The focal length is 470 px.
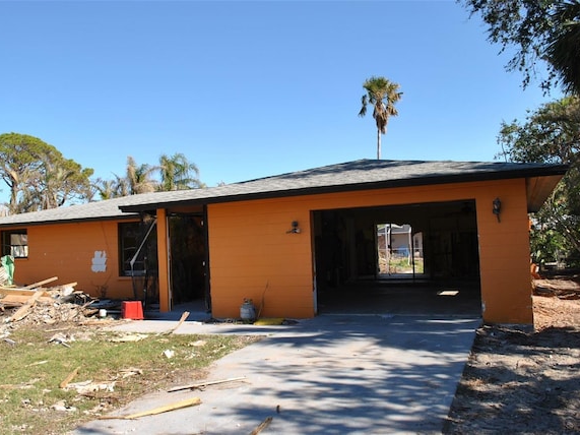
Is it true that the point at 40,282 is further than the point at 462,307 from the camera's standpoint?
Yes

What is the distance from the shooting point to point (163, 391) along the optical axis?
5361 millimetres

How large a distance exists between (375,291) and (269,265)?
605 cm

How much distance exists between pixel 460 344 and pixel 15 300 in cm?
1072

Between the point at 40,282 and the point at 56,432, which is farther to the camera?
the point at 40,282

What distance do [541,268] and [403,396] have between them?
20.5 m

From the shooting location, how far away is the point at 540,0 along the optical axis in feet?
35.6

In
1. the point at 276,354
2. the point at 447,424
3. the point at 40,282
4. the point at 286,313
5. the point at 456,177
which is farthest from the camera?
the point at 40,282

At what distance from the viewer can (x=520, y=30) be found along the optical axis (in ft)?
39.9

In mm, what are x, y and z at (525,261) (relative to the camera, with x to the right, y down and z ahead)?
(4147, 778, 8437)

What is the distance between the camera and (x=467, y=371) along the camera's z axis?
5.77 metres

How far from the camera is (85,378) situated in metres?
5.99

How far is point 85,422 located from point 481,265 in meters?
6.98

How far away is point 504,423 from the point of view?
4.17m

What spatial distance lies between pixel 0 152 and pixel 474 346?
40.5 meters

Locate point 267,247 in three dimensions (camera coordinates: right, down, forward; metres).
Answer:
(-0.49, 0.66, 10.39)

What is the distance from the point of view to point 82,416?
4.70 m

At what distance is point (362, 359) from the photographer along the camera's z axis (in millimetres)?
6433

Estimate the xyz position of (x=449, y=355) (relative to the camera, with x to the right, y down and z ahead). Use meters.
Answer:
(2.15, 1.86, 6.45)

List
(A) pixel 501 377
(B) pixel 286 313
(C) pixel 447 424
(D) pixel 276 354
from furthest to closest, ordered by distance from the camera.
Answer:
(B) pixel 286 313, (D) pixel 276 354, (A) pixel 501 377, (C) pixel 447 424

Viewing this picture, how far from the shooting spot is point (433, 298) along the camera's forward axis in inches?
503

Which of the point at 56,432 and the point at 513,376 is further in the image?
the point at 513,376

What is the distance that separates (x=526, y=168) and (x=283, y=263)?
16.5ft
